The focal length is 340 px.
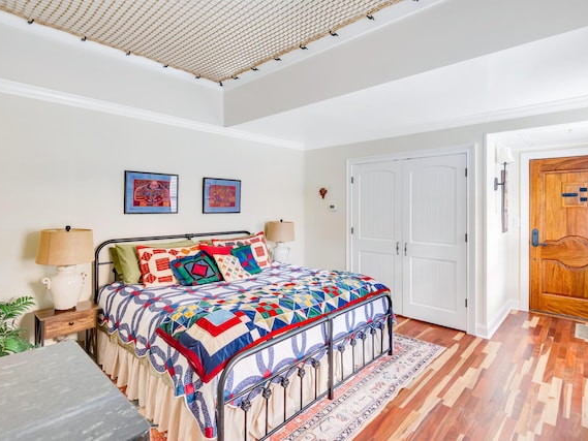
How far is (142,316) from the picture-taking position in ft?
7.82

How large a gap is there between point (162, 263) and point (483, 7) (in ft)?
9.97

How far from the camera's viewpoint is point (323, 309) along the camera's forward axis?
7.99ft

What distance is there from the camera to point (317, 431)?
2.10m

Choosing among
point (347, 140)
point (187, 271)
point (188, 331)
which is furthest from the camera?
point (347, 140)

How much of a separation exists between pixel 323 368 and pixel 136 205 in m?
2.35

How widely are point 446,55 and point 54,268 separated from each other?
3.46m

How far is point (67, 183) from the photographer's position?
2.96m

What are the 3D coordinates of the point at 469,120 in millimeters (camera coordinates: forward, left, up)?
(3476, -1833, 1044)

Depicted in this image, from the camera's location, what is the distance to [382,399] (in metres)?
2.42

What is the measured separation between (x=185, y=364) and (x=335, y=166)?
11.5 ft

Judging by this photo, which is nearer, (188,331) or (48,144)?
(188,331)

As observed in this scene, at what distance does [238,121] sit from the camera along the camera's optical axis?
3.77 m

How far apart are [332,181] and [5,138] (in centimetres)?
354

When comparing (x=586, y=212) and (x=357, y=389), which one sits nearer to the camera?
(x=357, y=389)

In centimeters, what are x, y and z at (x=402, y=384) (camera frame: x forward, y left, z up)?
(261, -85, -128)

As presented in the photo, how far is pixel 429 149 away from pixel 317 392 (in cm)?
288

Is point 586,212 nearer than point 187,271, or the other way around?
point 187,271

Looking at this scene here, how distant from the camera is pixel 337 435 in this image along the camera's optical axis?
2056 millimetres

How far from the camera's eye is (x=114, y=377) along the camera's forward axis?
2.73 meters

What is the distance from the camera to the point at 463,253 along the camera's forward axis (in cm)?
363

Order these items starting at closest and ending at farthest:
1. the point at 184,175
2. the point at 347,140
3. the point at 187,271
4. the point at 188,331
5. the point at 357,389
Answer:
the point at 188,331 → the point at 357,389 → the point at 187,271 → the point at 184,175 → the point at 347,140

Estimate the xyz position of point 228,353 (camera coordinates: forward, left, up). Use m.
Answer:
(1.81, 0.35, -0.72)
